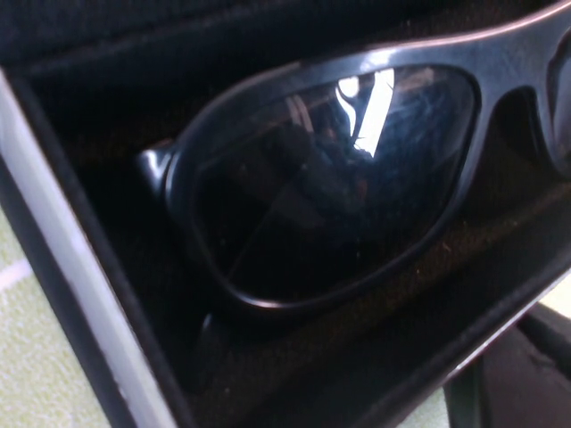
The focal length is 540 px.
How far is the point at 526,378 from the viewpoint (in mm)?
75

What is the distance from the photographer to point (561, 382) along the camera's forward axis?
0.243ft

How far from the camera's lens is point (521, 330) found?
0.302 ft
